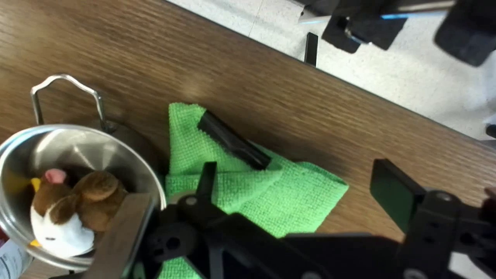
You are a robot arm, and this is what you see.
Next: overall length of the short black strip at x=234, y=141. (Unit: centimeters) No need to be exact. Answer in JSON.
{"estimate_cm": 5}

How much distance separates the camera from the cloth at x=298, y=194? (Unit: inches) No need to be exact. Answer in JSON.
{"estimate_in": 7}

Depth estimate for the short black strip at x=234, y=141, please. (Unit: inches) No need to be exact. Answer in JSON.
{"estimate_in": 7}

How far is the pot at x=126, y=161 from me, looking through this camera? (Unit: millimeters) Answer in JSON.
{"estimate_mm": 184}

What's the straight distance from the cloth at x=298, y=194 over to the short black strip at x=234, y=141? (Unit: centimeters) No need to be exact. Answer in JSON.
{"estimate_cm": 6}

